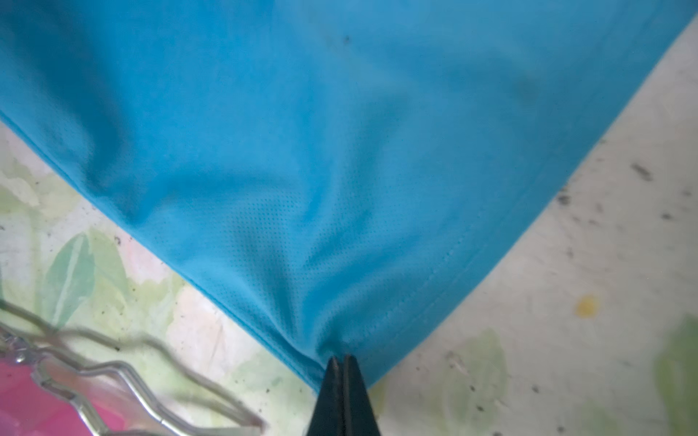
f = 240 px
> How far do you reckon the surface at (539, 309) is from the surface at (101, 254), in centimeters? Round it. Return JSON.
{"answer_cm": 19}
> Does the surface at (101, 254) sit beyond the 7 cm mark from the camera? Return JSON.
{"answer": true}
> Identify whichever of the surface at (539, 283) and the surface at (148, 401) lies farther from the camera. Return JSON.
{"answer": "surface at (148, 401)"}
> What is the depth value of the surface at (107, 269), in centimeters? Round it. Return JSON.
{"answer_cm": 11}
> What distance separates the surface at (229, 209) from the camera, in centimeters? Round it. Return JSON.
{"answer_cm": 10}
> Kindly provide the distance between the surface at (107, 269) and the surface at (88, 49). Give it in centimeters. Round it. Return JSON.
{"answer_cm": 9}
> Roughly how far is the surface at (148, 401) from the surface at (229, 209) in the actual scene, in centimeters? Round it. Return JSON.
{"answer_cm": 10}
